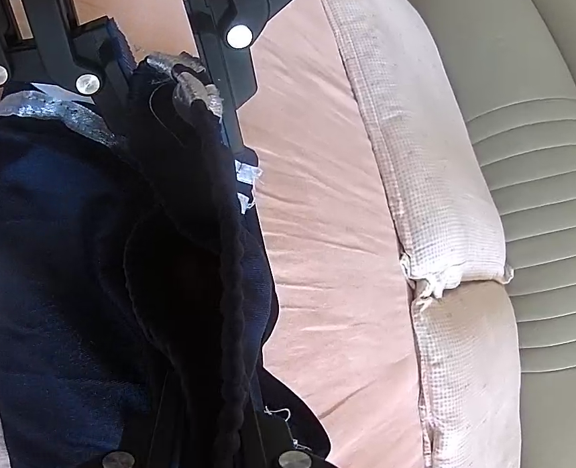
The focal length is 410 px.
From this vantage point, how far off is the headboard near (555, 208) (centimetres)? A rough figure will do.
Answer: Somewhere near 71 cm.
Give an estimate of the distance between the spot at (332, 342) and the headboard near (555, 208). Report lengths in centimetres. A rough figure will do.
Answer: Somewhere around 66 cm.
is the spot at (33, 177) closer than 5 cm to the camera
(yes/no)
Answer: No.
